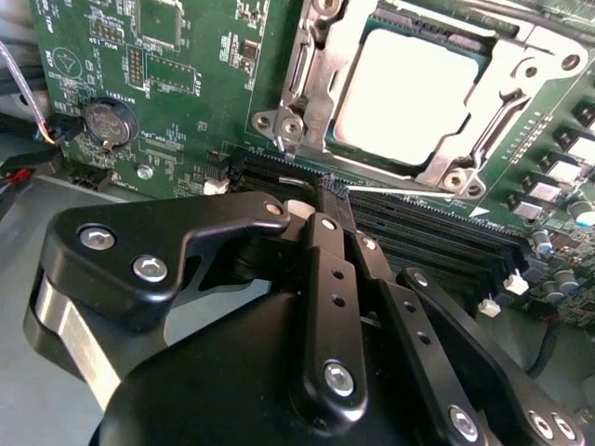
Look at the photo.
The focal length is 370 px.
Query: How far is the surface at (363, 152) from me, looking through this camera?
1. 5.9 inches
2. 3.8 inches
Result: 1
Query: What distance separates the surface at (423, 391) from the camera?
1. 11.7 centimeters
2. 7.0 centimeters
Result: 2
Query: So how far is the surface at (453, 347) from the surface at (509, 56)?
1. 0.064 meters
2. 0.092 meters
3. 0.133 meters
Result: 2
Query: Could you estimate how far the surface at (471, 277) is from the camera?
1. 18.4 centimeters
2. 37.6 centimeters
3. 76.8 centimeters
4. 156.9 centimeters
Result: 1
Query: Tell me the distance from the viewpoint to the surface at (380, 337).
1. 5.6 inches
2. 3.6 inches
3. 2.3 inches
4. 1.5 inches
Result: 2
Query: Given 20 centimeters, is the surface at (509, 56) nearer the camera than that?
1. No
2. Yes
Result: 2
